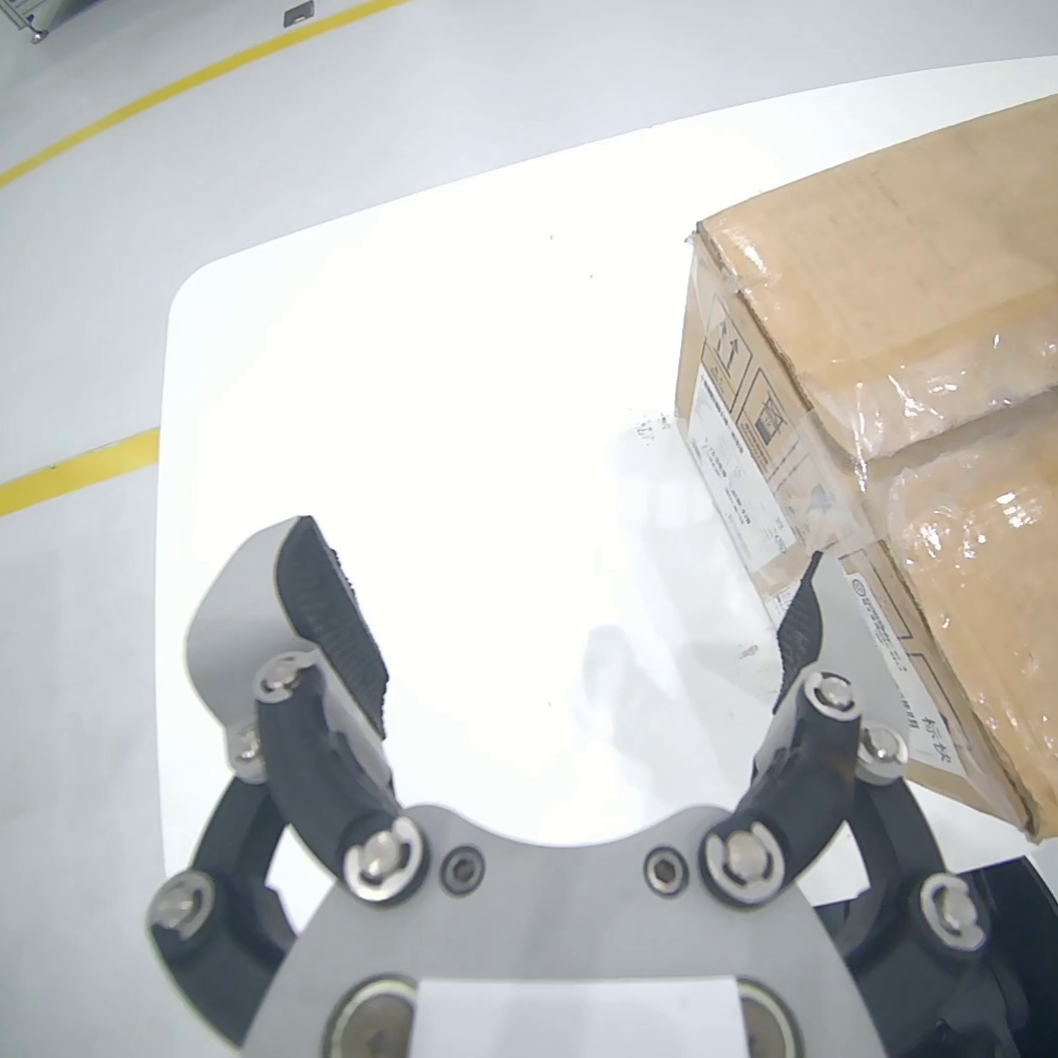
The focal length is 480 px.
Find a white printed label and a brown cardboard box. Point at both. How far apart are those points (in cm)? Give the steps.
White printed label: pixel (744, 501), depth ~ 26.2 cm
Brown cardboard box: pixel (883, 318), depth ~ 16.2 cm
Gap across the image ~ 5.9 cm
Depth gap = 26.2 - 16.2 = 10.0 cm
Distance = sqrt(gap across the image**2 + depth gap**2) = sqrt(5.9**2 + 10.0**2) = 11.6 cm
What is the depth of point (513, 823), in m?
0.298
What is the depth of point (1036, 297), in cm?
15.7
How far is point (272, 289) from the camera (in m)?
0.420
